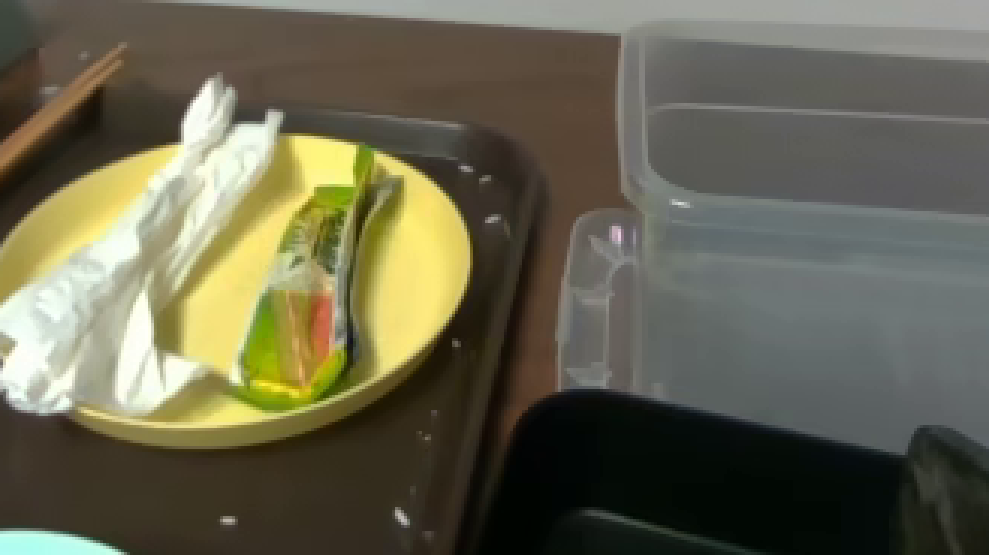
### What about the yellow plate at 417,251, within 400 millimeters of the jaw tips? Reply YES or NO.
YES

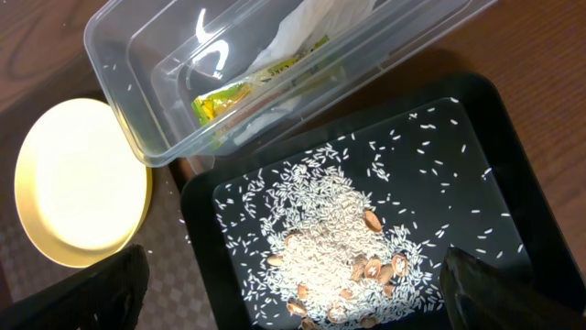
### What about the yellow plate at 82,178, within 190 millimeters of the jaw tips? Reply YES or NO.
NO

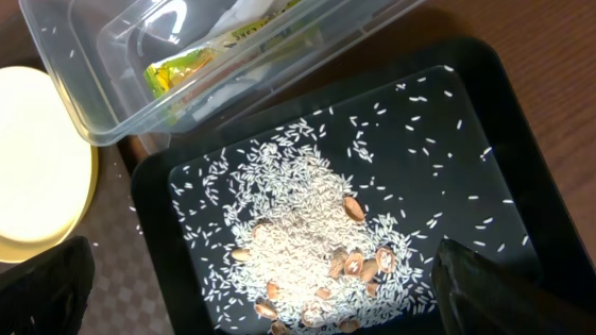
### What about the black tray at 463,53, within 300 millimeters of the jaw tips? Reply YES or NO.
YES

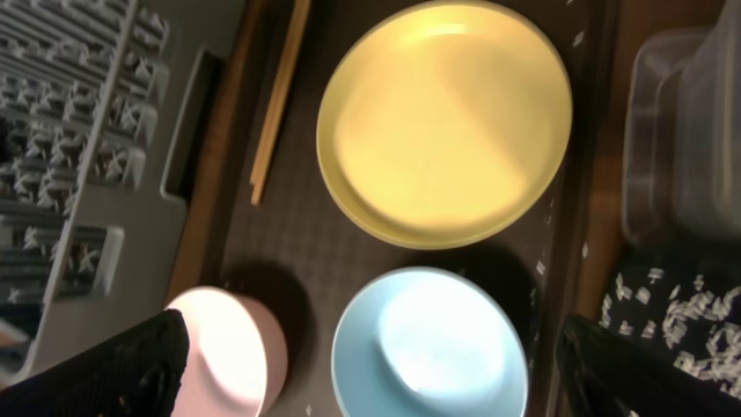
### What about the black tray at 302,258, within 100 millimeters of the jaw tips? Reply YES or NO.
NO

